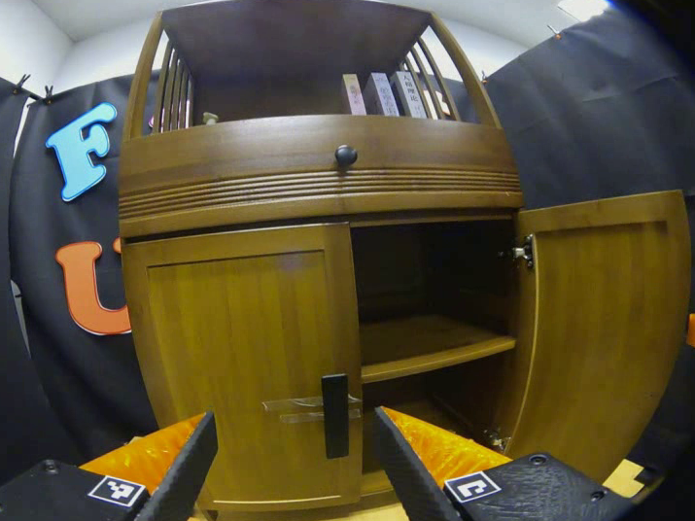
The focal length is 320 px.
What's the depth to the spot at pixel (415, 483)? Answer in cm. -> The spot at pixel (415, 483) appears at a camera distance of 8.2 centimetres.
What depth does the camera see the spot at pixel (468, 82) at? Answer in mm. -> Relative to the camera, the spot at pixel (468, 82) sits at a depth of 459 millimetres.
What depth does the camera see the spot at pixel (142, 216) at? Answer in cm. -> The camera is separated from the spot at pixel (142, 216) by 30.2 centimetres.
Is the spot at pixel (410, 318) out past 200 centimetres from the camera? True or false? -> false
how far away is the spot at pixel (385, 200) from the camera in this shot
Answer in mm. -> The z-distance from the camera to the spot at pixel (385, 200) is 372 millimetres.
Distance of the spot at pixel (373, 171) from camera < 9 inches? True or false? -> false
